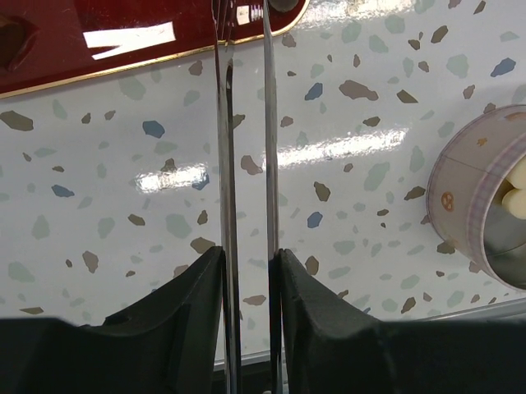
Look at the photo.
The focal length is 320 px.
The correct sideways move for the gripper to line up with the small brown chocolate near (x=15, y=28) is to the left.
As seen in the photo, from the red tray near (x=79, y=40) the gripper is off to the right.
